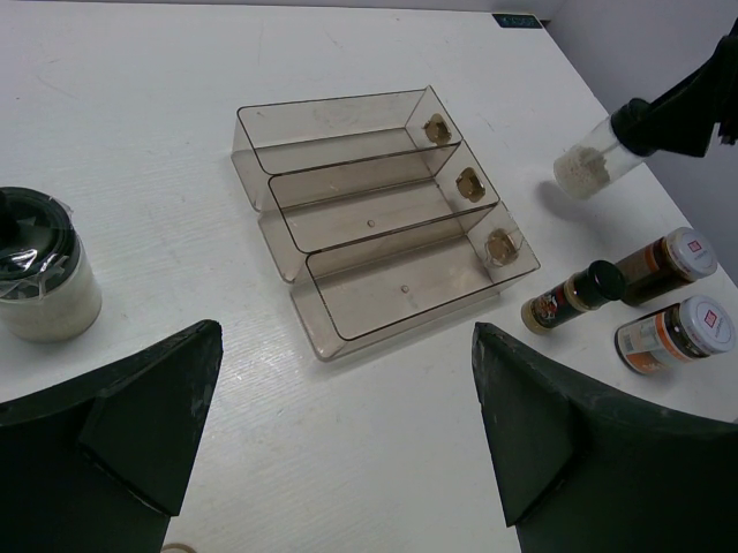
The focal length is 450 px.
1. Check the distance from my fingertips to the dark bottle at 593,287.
341 millimeters
